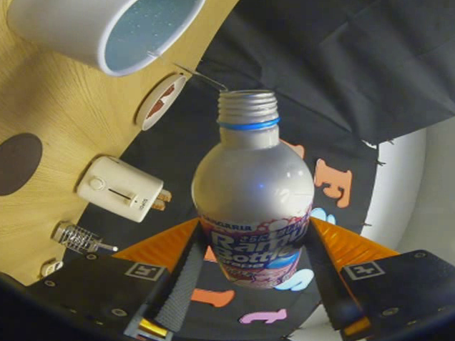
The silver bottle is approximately 63 millimetres in width.
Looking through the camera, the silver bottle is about 103 millimetres away.
